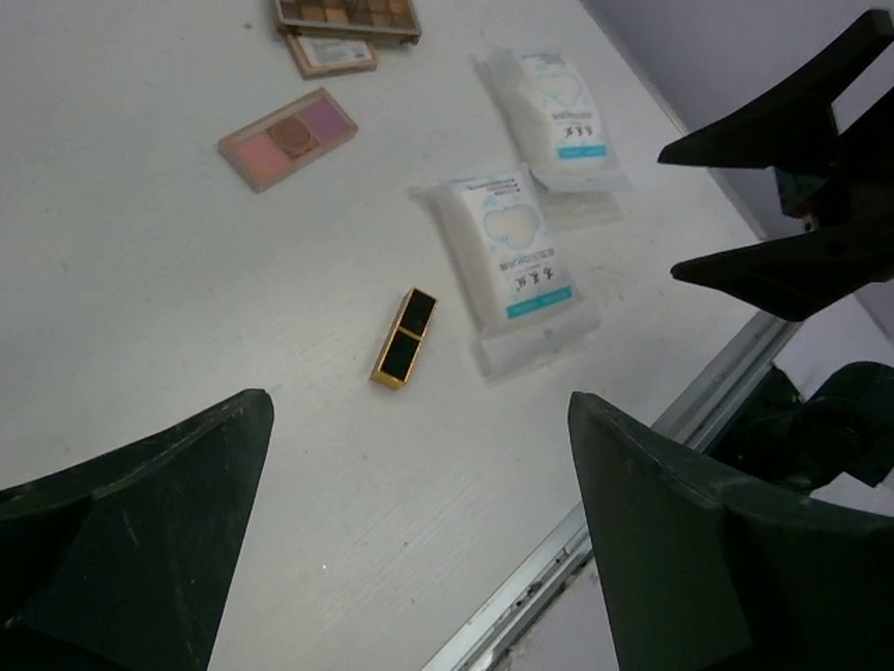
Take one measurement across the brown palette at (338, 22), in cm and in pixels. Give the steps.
Actual span ≈ 12.4 cm
Edges: (280, 22), (418, 22)
Apparent span = 418 − 280 = 138 px
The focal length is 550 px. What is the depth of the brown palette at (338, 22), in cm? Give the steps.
Depth = focal length × actual span / apparent span = 550 × 12.4 / 138 = 49.4 cm
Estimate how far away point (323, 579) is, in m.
0.35
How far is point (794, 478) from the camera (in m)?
0.46
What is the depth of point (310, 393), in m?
0.39
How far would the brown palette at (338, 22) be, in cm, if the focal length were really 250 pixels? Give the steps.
Depth = focal length × actual span / apparent span = 250 × 12.4 / 138 = 22.5 cm
